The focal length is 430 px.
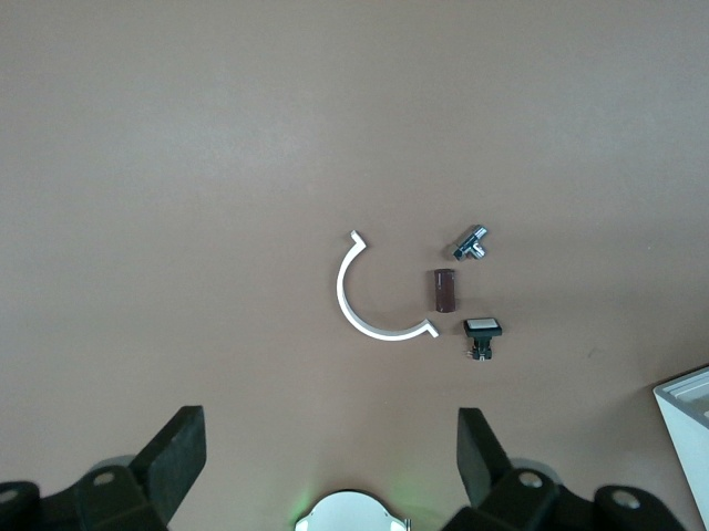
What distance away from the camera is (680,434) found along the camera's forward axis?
2.062ft

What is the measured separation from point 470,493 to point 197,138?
2.019ft

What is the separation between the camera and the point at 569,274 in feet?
2.090

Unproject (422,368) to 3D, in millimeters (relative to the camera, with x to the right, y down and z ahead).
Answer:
(102, 156, 678)

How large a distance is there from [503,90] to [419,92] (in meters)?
0.116

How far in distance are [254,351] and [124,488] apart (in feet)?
1.955

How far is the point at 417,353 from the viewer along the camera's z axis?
0.673m

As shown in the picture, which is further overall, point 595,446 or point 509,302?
point 595,446

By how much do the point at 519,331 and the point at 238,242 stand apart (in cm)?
44.9

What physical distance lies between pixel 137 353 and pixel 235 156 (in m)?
0.359

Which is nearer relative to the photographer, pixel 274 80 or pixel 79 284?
pixel 274 80

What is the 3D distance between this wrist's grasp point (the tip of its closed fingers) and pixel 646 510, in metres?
0.103

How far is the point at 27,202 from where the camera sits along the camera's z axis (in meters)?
0.652

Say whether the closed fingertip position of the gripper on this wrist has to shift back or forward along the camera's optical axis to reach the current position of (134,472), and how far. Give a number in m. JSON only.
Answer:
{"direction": "back", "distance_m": 0.049}

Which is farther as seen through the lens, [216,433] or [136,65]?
[216,433]

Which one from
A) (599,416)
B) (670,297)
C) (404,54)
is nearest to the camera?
(404,54)

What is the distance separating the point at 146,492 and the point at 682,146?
0.738m

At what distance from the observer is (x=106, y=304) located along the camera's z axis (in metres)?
0.681

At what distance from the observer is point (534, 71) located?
1.911 ft

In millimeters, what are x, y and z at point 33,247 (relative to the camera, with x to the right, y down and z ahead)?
(-508, -36, 666)

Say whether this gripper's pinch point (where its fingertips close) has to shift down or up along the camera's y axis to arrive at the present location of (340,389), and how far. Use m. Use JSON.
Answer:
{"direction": "down", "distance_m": 0.131}

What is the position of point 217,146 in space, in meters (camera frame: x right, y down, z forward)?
(-0.204, -0.180, 0.622)

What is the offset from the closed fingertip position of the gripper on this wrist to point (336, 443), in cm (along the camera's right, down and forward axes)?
(-2.6, 22.6, 54.8)

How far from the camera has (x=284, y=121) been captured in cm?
61.1

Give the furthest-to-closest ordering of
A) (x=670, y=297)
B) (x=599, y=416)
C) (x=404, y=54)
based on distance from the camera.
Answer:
(x=599, y=416) > (x=670, y=297) > (x=404, y=54)

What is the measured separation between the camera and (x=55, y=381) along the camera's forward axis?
712mm

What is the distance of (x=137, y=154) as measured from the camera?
0.630 metres
